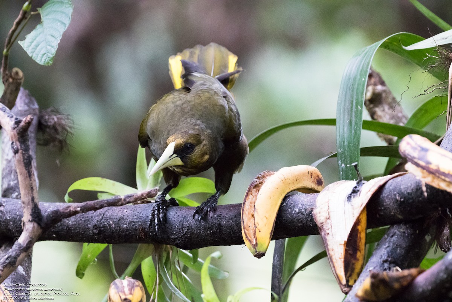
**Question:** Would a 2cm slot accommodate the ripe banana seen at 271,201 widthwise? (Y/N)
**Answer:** N

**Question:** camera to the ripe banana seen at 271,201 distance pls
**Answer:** I'd estimate 65.4cm.

